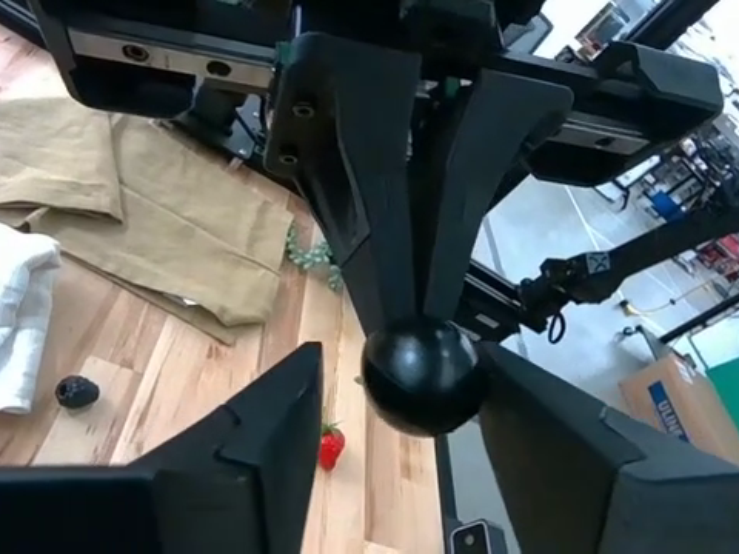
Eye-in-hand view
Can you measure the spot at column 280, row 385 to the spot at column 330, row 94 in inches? 2.7 inches.
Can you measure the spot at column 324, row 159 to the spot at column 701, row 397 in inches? 151.6 inches.
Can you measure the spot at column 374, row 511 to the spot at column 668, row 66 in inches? 17.2 inches.
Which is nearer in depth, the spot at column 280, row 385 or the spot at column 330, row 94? The spot at column 280, row 385.
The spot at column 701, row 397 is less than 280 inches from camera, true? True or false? True.
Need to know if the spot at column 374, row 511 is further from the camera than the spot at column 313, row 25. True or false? True.
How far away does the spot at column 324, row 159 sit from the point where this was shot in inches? 5.3 inches.
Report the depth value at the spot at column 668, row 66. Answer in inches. 5.0 inches.
